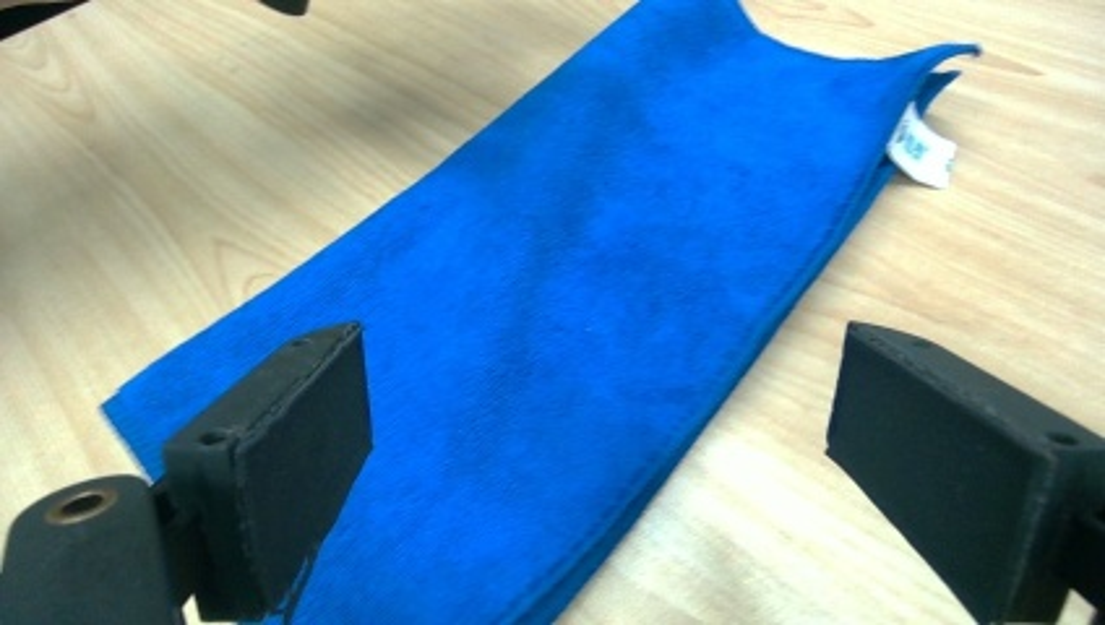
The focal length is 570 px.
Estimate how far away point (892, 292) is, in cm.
18.6
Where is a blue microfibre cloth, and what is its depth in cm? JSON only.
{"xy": [574, 279], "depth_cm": 19.3}
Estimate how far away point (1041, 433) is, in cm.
6.3
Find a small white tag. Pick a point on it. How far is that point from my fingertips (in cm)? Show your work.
Where the fingertips would meet: at (596, 345), depth ≈ 11.2 cm
Small white tag: at (918, 149), depth ≈ 21.0 cm
Ahead = object depth - fingertip depth = 21.0 - 11.2 = 9.8 cm
Right of the fingertips ≈ 12.8 cm
Down from the fingertips ≈ -6.7 cm
Total distance = √(ahead² + right² + down²) = √(9.8² + 12.8² + (-6.7)²) = 17.5 cm
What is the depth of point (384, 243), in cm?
21.6
